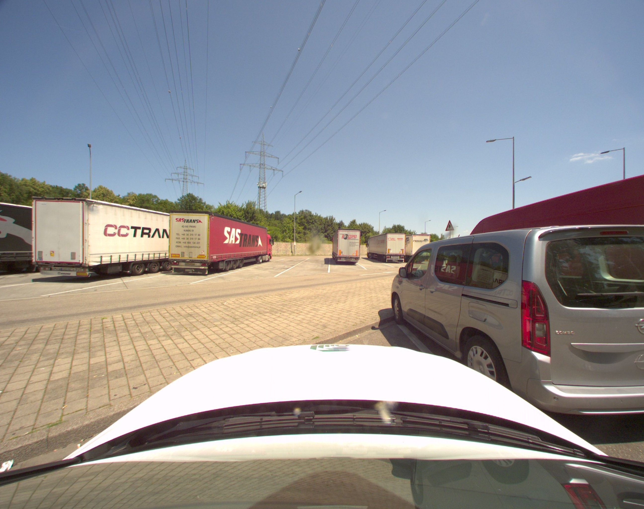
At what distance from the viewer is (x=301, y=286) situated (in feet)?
35.4

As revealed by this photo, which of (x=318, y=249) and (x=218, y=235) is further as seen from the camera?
(x=318, y=249)

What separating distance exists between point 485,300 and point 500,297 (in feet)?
0.64

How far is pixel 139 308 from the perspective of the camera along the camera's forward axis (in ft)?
21.4

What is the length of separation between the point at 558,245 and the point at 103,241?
16.8 metres

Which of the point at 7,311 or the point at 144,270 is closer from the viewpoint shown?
the point at 7,311

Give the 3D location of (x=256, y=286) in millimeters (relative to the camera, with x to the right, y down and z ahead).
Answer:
(-3267, 1509, 11162)

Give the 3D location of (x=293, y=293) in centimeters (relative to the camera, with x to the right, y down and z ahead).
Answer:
(-110, 135, 811)

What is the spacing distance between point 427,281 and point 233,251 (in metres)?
17.5

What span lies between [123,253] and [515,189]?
31081mm

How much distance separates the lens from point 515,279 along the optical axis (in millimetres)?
2130

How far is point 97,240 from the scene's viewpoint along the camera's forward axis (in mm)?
11944

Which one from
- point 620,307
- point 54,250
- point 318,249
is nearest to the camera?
point 620,307

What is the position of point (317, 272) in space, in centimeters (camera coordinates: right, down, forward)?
(-68, 149, 1884)

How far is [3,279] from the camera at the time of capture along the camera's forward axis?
41.0 ft

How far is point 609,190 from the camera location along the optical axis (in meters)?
3.48

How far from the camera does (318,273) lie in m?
18.3

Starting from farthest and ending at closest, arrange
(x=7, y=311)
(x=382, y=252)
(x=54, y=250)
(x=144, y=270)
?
(x=382, y=252), (x=144, y=270), (x=54, y=250), (x=7, y=311)

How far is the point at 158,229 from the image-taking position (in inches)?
637

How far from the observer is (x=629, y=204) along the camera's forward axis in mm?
3214

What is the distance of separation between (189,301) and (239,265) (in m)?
13.3

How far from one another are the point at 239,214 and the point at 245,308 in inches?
1577

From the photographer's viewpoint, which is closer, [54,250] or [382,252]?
[54,250]
